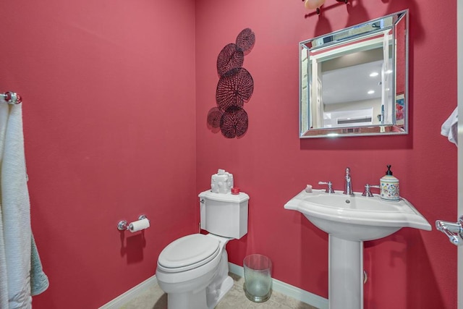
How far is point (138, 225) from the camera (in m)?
1.354
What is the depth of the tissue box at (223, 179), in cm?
158.9
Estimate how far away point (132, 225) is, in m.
1.334
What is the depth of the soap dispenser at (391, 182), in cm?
103.2
